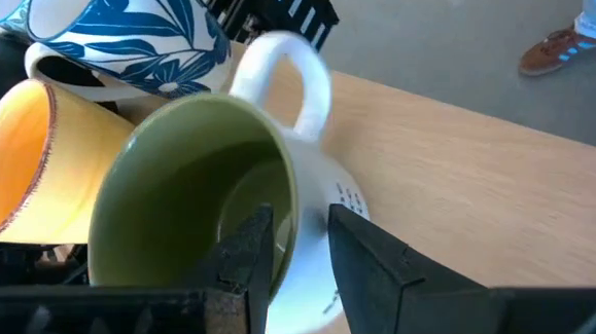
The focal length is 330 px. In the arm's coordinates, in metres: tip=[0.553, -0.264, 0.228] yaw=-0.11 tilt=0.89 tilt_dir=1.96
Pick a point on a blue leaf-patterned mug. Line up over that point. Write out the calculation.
Blue leaf-patterned mug: at (126, 21)
Where the gripper would land: (367, 246)
Offset right in the picture: about -0.084 m
Offset up in the picture: about 0.108 m
Picture right, in the arm's axes = (cos(yaw), sin(yaw)) = (cos(-0.11), sin(-0.11)) = (0.994, -0.110)
Picture up, in the arm's axes = (-sin(yaw), cos(yaw)) = (0.110, 0.994)
Move = offset right * picture right + offset up * picture up = -0.084 * (0.994, -0.110) + 0.108 * (0.110, 0.994) = (-0.072, 0.117) m
Goal = tip + move = (0.553, -0.264) + (-0.072, 0.117) = (0.481, -0.147) m
Length of the move = sqrt((-0.072)^2 + 0.117^2) = 0.137 m
Lined up before moving (within 0.02 m)? 0.137 >= 0.02, so no
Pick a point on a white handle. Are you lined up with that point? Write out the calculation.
White handle: at (304, 58)
Where the gripper would land: (367, 246)
Offset right in the picture: about 0.000 m
Offset up in the picture: about 0.070 m
Picture right, in the arm's axes = (cos(yaw), sin(yaw)) = (cos(-0.11), sin(-0.11)) = (0.994, -0.110)
Picture up, in the arm's axes = (-sin(yaw), cos(yaw)) = (0.110, 0.994)
Move = offset right * picture right + offset up * picture up = 0.000 * (0.994, -0.110) + 0.070 * (0.110, 0.994) = (0.008, 0.070) m
Goal = tip + move = (0.553, -0.264) + (0.008, 0.070) = (0.561, -0.194) m
Length of the move = sqrt(0.008^2 + 0.070^2) = 0.070 m
Lined up (within 0.02 m)? 0.070 >= 0.02, so no
